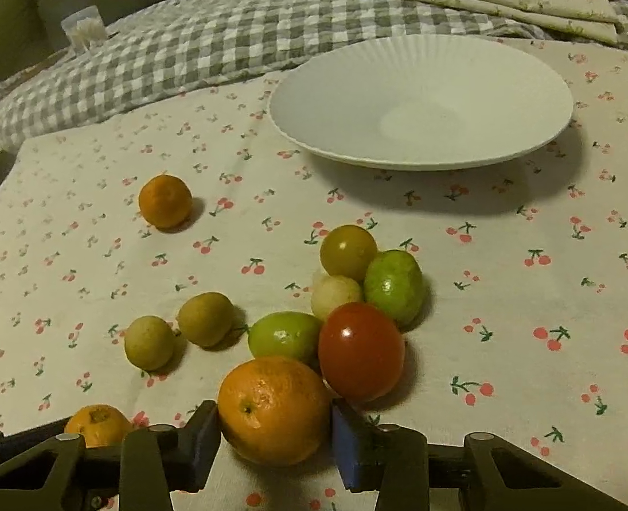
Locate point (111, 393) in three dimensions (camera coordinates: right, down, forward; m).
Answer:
(-0.107, 0.071, 0.199)

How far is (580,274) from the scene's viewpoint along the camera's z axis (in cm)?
18.7

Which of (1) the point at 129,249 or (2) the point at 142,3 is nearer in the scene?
(1) the point at 129,249

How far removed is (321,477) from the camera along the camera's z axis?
150mm

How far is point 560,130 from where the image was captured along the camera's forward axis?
8.26 inches

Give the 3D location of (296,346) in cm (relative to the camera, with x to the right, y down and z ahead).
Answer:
(-0.7, 3.7, 17.3)

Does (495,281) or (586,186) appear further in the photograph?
(586,186)

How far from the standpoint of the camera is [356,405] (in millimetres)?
168

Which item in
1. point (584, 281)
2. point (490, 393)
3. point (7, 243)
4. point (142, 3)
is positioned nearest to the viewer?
point (490, 393)

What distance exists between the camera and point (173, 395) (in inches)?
7.56

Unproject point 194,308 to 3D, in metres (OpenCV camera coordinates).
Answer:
(-0.058, 0.025, 0.202)

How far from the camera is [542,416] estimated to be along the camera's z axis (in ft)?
0.478

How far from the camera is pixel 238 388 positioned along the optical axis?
0.421 feet

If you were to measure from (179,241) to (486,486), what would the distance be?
248 millimetres

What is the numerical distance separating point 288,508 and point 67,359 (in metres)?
0.167

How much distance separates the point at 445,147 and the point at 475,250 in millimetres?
96

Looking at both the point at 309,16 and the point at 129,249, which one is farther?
the point at 309,16

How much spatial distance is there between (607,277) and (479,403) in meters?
0.100

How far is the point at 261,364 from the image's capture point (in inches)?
5.29

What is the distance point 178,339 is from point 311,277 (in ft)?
0.259

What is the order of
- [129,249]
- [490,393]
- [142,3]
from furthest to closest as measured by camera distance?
[142,3]
[129,249]
[490,393]

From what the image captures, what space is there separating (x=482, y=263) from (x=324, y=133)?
143 mm

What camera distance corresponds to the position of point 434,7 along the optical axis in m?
0.405
